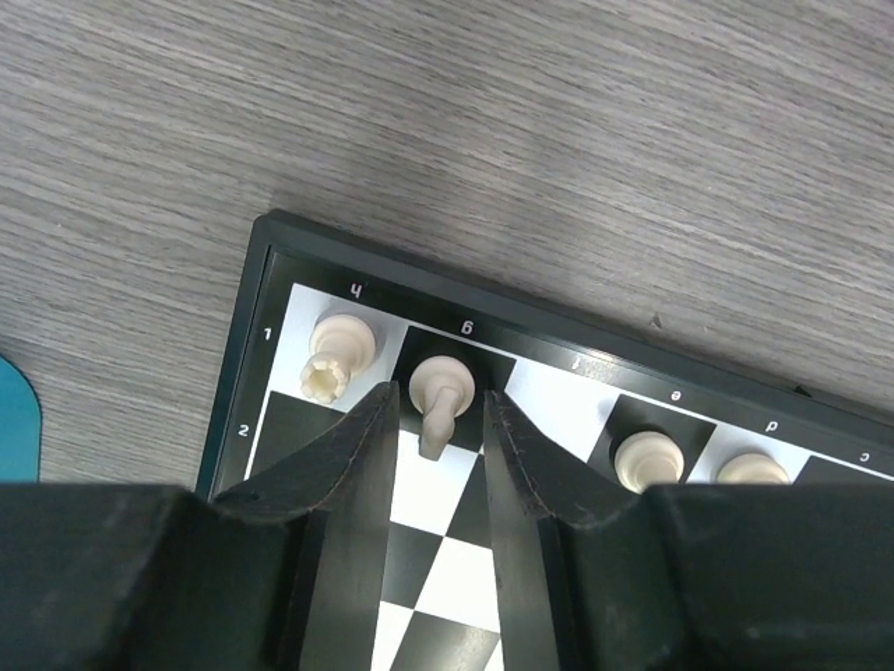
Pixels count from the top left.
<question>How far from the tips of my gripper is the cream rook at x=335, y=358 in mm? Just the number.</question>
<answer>35</answer>
